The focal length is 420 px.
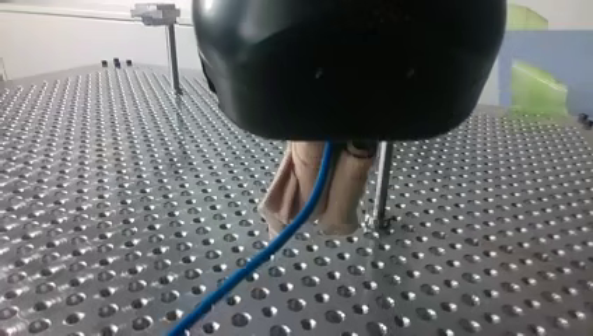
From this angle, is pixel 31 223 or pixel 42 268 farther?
pixel 31 223

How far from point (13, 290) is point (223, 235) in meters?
0.111

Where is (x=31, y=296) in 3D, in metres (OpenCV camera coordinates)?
(-0.133, 0.057, 0.210)

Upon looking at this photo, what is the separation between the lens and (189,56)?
4.064 ft

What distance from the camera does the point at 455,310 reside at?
21.2 centimetres

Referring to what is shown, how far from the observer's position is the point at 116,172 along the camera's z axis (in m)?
0.348

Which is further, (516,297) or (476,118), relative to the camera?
(476,118)

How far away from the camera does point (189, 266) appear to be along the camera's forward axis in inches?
9.27

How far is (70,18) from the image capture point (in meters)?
1.343

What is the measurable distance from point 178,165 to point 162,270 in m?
0.153

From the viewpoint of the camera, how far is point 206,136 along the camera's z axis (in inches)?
17.41

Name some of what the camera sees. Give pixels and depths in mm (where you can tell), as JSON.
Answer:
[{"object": "blue cable", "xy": [266, 252]}, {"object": "thin metal post", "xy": [381, 182], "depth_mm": 274}]

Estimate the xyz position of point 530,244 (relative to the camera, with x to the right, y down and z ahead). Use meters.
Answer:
(0.145, 0.040, 0.270)

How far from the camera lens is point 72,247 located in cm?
24.9

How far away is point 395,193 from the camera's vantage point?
1.085 ft

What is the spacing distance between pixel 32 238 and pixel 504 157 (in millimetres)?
394

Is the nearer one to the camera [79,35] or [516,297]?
[516,297]

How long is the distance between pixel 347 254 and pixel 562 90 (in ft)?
1.709
